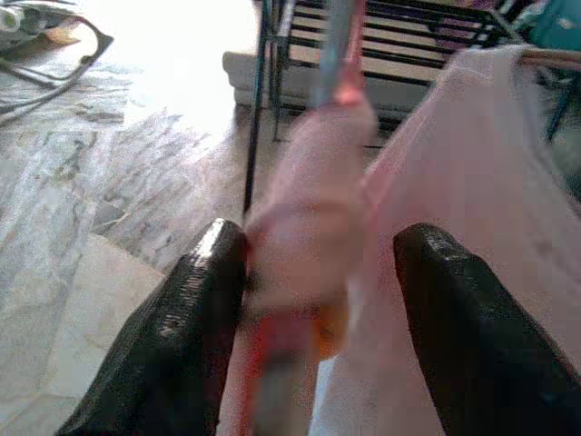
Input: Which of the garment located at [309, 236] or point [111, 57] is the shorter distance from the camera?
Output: The garment located at [309, 236]
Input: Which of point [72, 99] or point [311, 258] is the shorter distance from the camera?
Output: Point [311, 258]
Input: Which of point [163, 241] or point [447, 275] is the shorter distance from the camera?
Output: Point [447, 275]
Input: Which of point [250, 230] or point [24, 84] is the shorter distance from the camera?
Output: Point [250, 230]
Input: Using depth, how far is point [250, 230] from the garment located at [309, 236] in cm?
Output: 1.6 cm
